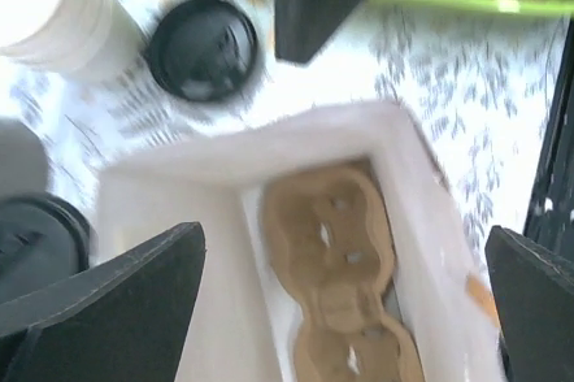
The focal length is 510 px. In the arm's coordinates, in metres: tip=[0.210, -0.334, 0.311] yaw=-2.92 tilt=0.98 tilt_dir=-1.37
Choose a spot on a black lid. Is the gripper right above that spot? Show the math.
Black lid: pixel (201, 51)
Where the gripper would land: (338, 232)
Offset right in the image ≈ -0.116 m
Offset up in the image ≈ 0.150 m
Image right, in the arm's axes = (cos(yaw), sin(yaw)) = (cos(-2.92), sin(-2.92)) = (-0.976, -0.220)
Image up, in the arm's axes = (-sin(yaw), cos(yaw)) = (0.220, -0.976)
Move = offset right × image right + offset up × image up = -0.116 × (-0.976, -0.220) + 0.150 × (0.220, -0.976) = (0.146, -0.121) m
Goal = tip + move = (0.210, -0.334) + (0.146, -0.121) = (0.356, -0.455) m
Length of the move = √(0.146² + (-0.121)²) = 0.190 m
Lined up (within 0.02 m)? 0.190 ≥ 0.02, so no
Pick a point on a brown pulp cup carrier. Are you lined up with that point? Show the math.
Brown pulp cup carrier: pixel (357, 367)
Where the gripper would land: (338, 232)
Offset right in the image ≈ 0.018 m
Offset up in the image ≈ -0.114 m
Image right, in the arm's axes = (cos(yaw), sin(yaw)) = (cos(-2.92), sin(-2.92)) = (-0.976, -0.220)
Image up, in the arm's axes = (-sin(yaw), cos(yaw)) = (0.220, -0.976)
Move = offset right × image right + offset up × image up = 0.018 × (-0.976, -0.220) + (-0.114) × (0.220, -0.976) = (-0.043, 0.107) m
Goal = tip + move = (0.210, -0.334) + (-0.043, 0.107) = (0.167, -0.227) m
Length of the move = √((-0.043)² + 0.107²) = 0.115 m
Lined up (within 0.02 m)? 0.115 ≥ 0.02, so no
